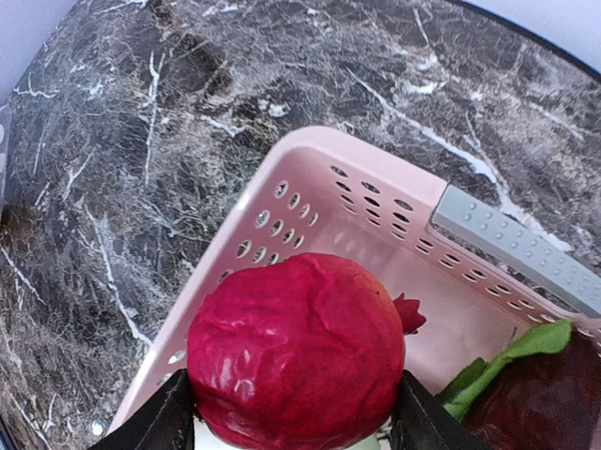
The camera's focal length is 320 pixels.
| spatial distance the pink basket at <309, 192> to the red pomegranate at <296, 352> | 9.3 centimeters |
| straight-line distance point <492, 206> to point <218, 58> | 25.4 centimeters |
| more distant of the pink basket at <309, 192> / the red pomegranate at <296, 352> | the pink basket |
| viewer distance to point <218, 58> | 26.3 centimeters |
| closer one (point <171, 355>, point <209, 95>) | point <171, 355> |
